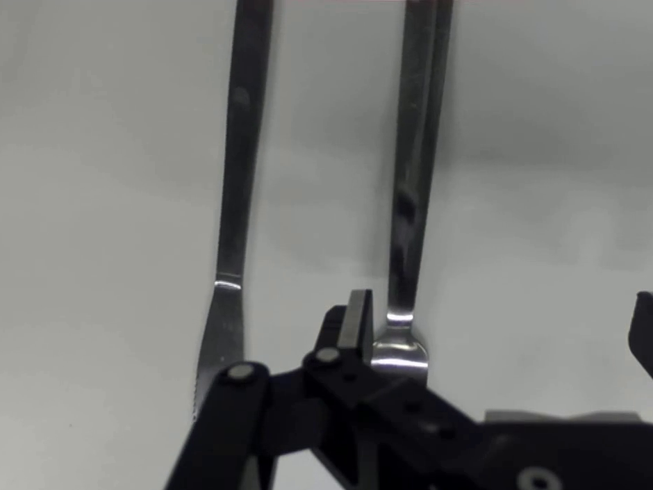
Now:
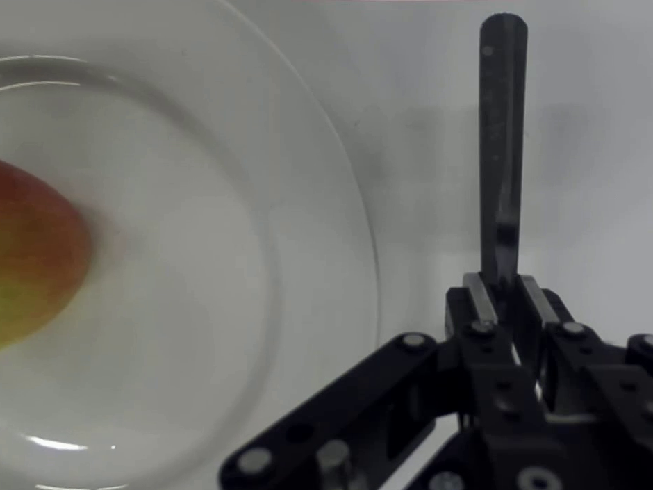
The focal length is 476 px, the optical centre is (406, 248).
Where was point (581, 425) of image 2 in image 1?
on the gripper
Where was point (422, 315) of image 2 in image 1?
out of view
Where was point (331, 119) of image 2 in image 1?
out of view
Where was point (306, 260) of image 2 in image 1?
out of view
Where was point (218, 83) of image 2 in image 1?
out of view
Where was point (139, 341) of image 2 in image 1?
out of view
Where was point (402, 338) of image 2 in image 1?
on the gripper
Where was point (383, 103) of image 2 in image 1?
out of view
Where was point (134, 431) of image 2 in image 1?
out of view
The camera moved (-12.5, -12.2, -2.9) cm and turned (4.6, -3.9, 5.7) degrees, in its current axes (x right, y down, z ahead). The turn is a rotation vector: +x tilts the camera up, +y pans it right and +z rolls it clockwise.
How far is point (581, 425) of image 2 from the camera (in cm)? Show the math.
In image 1: it moves with the camera, so can't triangulate
Estimated depth ≈ 9.1 cm
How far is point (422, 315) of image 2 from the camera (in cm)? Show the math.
In image 1: out of view, so can't triangulate
Estimated depth ≈ 19.5 cm
